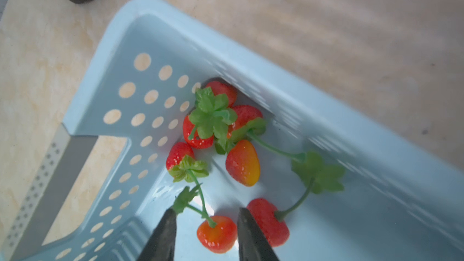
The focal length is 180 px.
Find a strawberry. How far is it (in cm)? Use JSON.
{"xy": [242, 165], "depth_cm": 10.7}
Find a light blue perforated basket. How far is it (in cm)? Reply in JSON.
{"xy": [401, 214], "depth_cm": 8.9}
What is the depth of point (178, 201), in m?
0.11
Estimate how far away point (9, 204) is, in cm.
27.1
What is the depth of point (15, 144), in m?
0.28
